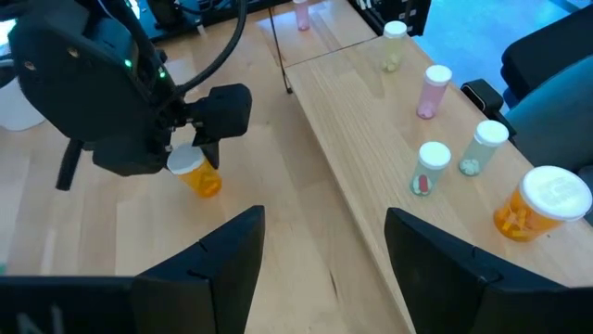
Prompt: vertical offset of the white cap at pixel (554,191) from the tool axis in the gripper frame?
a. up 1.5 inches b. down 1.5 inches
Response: b

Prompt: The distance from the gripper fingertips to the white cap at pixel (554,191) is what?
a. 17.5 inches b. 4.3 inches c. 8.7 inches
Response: c

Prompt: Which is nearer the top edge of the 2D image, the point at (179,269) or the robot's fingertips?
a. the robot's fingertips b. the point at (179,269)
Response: a

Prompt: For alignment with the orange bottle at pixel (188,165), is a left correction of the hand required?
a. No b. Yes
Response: b

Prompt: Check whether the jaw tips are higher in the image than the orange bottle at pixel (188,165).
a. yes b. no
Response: b

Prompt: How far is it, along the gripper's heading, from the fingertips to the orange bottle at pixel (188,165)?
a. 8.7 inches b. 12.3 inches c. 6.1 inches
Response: a

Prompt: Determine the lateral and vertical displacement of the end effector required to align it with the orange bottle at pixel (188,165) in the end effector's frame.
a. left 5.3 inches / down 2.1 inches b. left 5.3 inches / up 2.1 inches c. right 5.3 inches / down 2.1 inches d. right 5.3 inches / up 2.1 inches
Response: a

